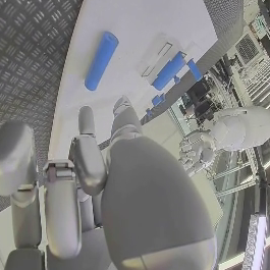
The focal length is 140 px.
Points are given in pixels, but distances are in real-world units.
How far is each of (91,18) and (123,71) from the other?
9.3 centimetres

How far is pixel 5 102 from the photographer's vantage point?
86 mm

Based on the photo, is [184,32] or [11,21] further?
[184,32]

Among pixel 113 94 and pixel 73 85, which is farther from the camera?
pixel 113 94

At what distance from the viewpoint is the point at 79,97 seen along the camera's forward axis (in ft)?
0.526

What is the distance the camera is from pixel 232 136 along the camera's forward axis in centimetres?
37.9

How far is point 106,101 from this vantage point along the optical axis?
217 mm

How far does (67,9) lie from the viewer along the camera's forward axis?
7.4 centimetres

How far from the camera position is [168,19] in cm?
14.4

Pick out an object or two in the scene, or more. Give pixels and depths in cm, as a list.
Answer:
- cylinder (102, 60): 11.0 cm

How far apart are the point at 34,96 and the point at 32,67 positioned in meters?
0.031

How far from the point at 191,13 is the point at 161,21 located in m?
0.062

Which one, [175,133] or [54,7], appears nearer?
[54,7]

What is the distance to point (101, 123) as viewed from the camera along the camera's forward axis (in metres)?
0.282

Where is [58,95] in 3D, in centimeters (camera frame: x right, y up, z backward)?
(-8.2, 3.6, -13.3)

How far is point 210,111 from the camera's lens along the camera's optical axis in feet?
5.585

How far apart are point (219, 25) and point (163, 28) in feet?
0.710

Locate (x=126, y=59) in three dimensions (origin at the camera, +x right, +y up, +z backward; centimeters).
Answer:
(-0.9, 7.5, -16.2)
